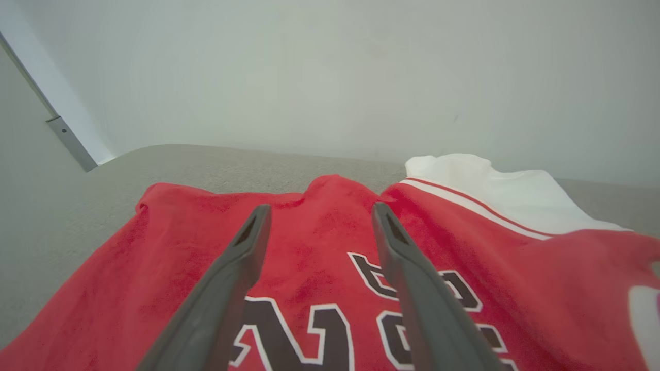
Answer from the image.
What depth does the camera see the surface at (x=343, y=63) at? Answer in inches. 15.4 inches.
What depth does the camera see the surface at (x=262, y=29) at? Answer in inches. 16.2 inches.
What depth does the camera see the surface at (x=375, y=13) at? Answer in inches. 13.2 inches.
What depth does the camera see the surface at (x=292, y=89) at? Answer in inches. 17.8 inches.
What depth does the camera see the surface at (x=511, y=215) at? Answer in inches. 7.1 inches.
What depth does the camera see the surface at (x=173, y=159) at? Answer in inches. 16.0 inches.
